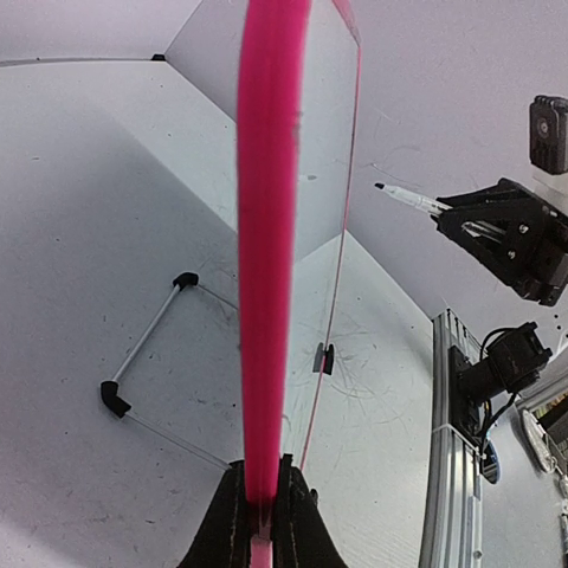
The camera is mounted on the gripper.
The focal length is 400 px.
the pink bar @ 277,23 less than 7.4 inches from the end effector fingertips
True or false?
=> True
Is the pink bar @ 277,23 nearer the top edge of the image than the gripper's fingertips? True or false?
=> True
